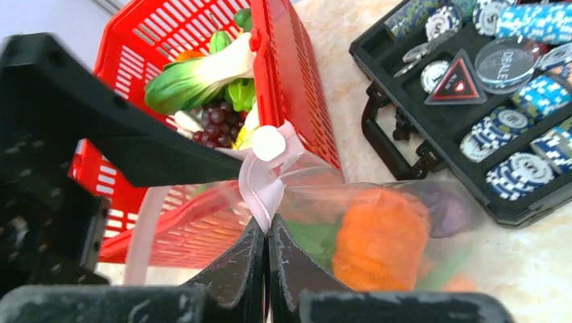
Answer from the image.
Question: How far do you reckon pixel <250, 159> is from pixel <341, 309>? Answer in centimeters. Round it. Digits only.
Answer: 14

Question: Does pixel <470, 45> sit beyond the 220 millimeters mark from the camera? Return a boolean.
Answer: True

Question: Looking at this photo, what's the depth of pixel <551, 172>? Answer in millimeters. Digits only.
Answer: 331

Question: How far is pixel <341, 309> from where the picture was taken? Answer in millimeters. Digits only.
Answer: 32

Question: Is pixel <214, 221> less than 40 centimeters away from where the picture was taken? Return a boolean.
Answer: True

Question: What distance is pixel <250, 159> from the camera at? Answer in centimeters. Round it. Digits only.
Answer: 17

